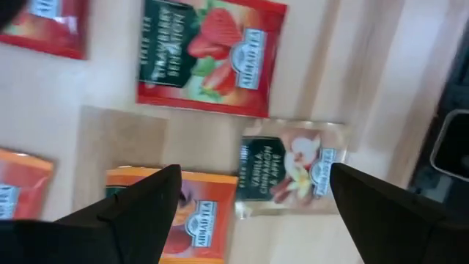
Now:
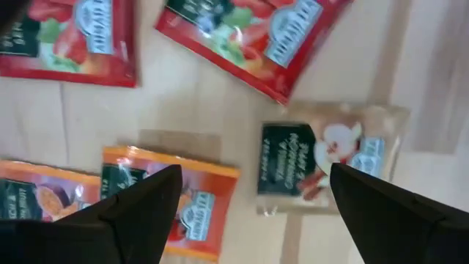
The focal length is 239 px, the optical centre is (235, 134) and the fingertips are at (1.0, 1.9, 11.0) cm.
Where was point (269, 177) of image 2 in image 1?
[246, 185]
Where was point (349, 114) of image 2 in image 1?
[311, 129]
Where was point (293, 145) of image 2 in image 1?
[267, 156]
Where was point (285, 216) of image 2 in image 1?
[260, 218]
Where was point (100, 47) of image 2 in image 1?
[43, 10]
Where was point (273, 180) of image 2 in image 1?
[249, 186]
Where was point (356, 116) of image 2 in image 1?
[316, 131]
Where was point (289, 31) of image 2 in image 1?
[248, 60]
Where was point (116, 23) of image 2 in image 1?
out of view
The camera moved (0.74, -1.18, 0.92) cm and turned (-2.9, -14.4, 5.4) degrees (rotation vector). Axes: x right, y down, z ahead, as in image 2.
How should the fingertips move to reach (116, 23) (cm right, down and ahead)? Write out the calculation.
Same point in image 1: out of view, so can't triangulate
Depth by eye ~ 11.3 cm
Right of the camera = (x - centre x) * depth / focal length = (116 - 235) * 11.3 / 239 = -5.6 cm
Down from the camera = (y - centre y) * depth / focal length = (23 - 134) * 11.3 / 239 = -5.2 cm
From the fingertips = (right, down, depth) - fingertips = (-5.6, -5.2, 11.3) - (1.0, 1.9, 11.0) = (-6.6, -7.1, 0.3) cm
Between the fingers? no
